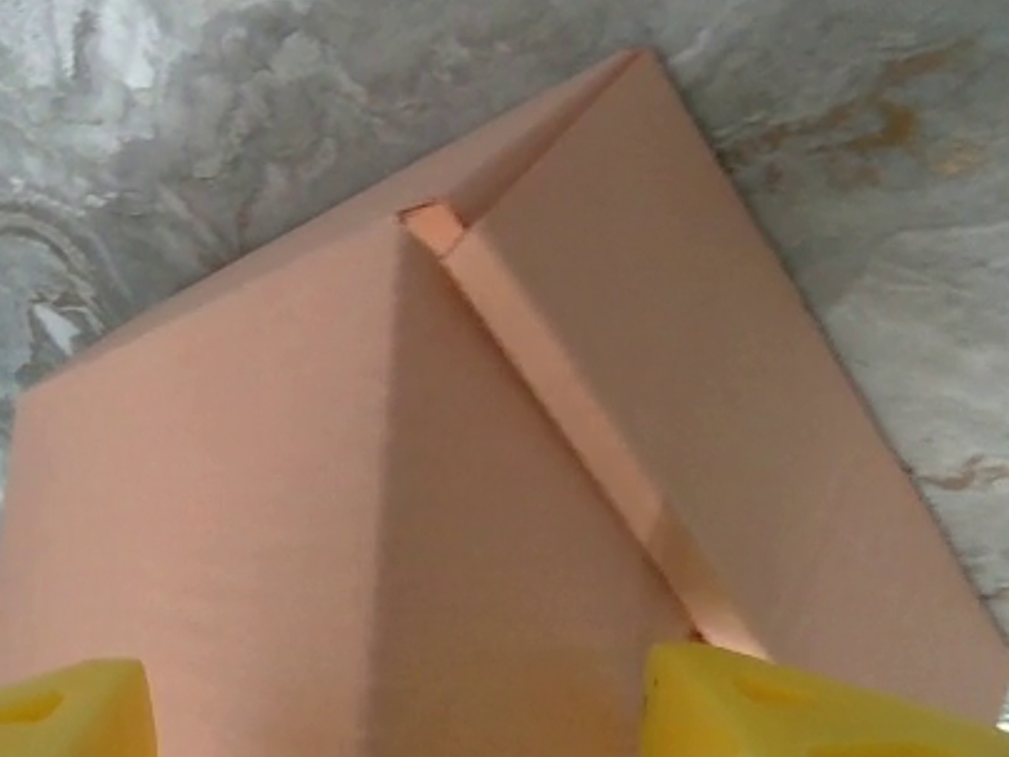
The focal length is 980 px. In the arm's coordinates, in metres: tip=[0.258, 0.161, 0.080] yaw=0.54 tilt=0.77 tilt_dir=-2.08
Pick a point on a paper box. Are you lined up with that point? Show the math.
Paper box: at (518, 425)
Where the gripper would land if lowered vertically: (396, 697)
Gap right in the image ≈ -0.003 m
Gap up in the image ≈ 0.019 m
Image right, in the arm's axes = (cos(yaw), sin(yaw)) = (cos(0.54), sin(0.54)) = (0.858, 0.514)
Image up, in the arm's axes = (-sin(yaw), cos(yaw)) = (-0.514, 0.858)
Move = gap right × image right + gap up × image up = -0.003 × (0.858, 0.514) + 0.019 × (-0.514, 0.858) = (-0.012, 0.015) m
Target = tip + move = (0.258, 0.161) + (-0.012, 0.015) = (0.246, 0.176) m
Length of the move = √((-0.012)² + 0.015²) = 0.019 m
Lined up (within 0.02 m)? 0.019 < 0.02, so yes
